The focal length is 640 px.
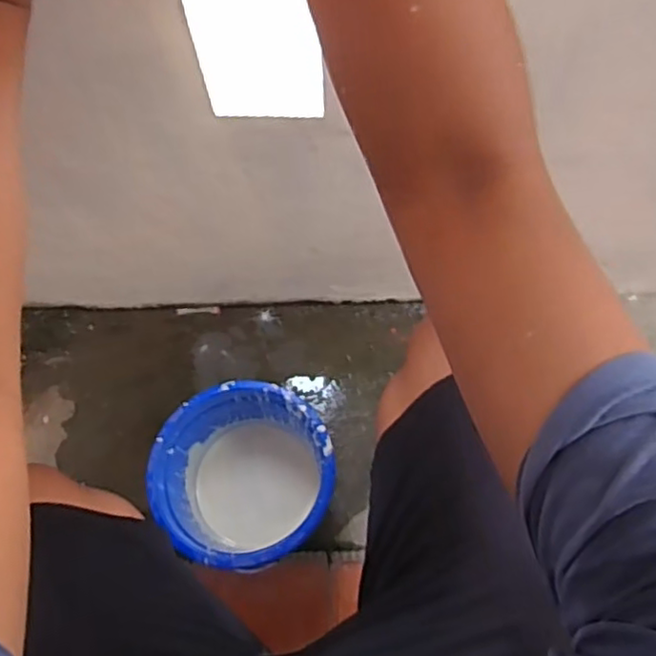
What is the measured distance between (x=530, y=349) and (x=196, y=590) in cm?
50.0

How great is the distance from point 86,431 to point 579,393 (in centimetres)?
89.6

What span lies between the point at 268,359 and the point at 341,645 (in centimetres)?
54.9

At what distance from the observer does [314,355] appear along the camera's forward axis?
3.444 ft

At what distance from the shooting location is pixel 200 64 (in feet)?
1.754

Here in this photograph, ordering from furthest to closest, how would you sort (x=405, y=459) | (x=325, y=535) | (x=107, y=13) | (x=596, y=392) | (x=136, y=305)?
(x=136, y=305), (x=325, y=535), (x=405, y=459), (x=107, y=13), (x=596, y=392)

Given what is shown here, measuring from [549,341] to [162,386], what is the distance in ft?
2.783

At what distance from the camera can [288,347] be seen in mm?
1054

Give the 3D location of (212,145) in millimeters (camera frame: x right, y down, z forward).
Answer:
(-115, -181, 640)

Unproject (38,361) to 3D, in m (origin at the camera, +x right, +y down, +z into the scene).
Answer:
(-0.463, 0.054, 1.029)

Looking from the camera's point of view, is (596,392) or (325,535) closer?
(596,392)

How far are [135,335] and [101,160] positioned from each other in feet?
1.408

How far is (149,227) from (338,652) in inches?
20.53

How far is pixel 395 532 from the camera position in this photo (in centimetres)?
61.7

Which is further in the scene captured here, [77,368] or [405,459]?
[77,368]

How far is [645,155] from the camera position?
66.5 cm

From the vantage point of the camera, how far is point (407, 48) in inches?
11.22

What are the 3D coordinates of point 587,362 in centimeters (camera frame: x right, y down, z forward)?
(10.0, 1.3, 24.8)

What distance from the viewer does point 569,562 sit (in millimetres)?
233

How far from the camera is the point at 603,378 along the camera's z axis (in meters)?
0.245

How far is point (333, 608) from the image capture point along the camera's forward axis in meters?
0.907

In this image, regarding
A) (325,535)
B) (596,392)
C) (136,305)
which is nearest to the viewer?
(596,392)

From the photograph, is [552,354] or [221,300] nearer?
[552,354]
